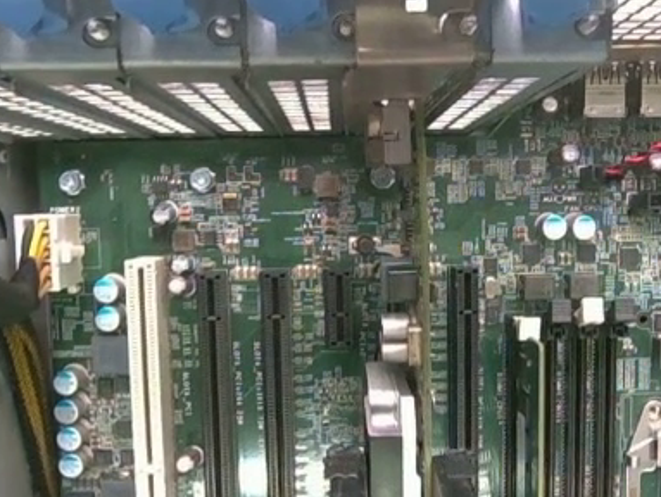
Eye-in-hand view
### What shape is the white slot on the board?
Long, narrow rectangle

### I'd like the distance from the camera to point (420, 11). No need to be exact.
~4 inches

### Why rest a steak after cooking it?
Resting helps the meat keep more of its juices when it is cut.

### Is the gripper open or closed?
Can't tell, no gripper is clearly visible

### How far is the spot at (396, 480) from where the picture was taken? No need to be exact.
~6 inches

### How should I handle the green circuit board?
Ground yourself first and hold it by the edges, without touching the components.

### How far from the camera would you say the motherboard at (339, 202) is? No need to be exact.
~9 inches

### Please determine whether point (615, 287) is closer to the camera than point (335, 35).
no

